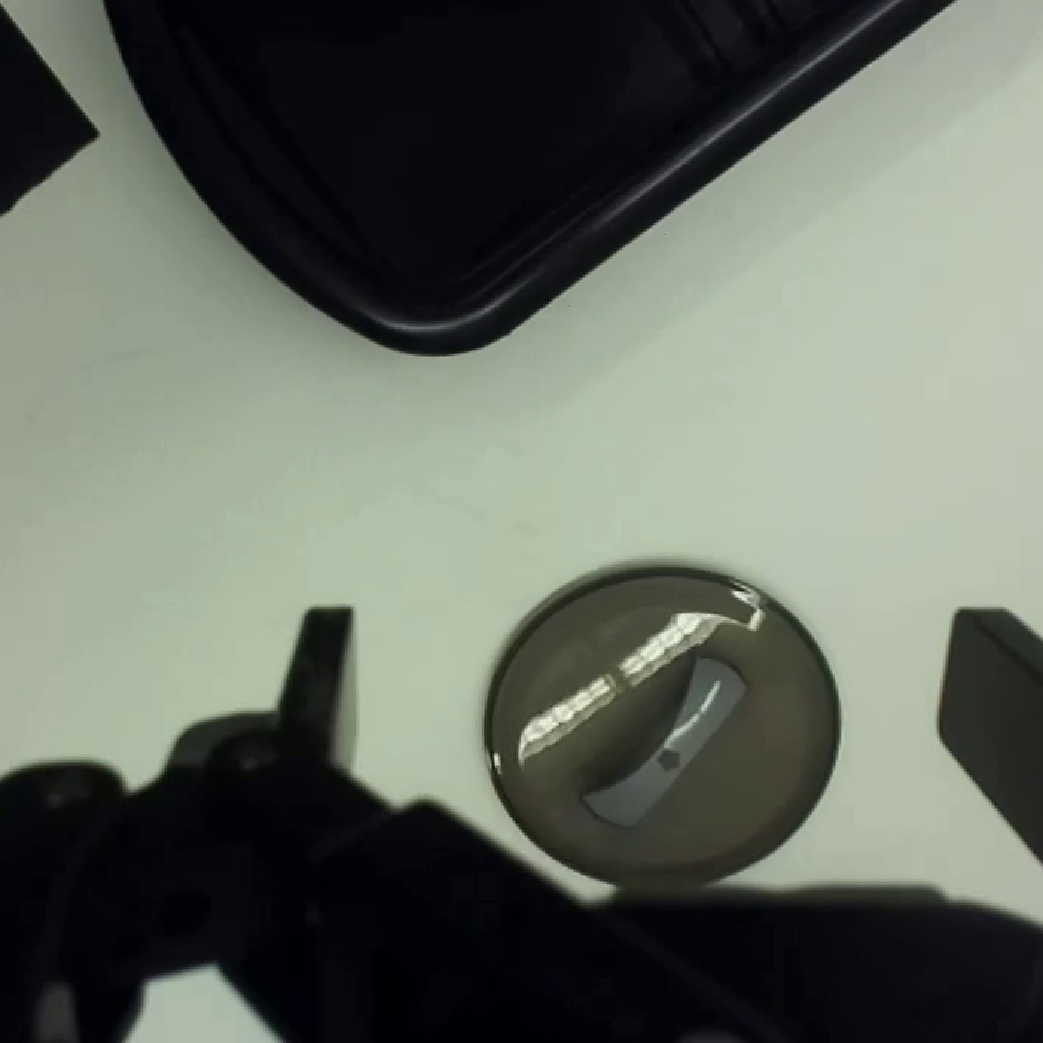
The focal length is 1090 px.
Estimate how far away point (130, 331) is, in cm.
33.1
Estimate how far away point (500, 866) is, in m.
0.09
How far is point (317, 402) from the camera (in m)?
0.33
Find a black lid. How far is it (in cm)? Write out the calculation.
Position in the image: (659, 710)
Opposite edges: (485, 727), (838, 727)
Size in the image = 838 - 485 = 353 px
Actual size ≈ 11.4 cm
Distance from the camera = focal length × actual size / size in the image = 1090 × 11.4 / 353 = 35.2 cm
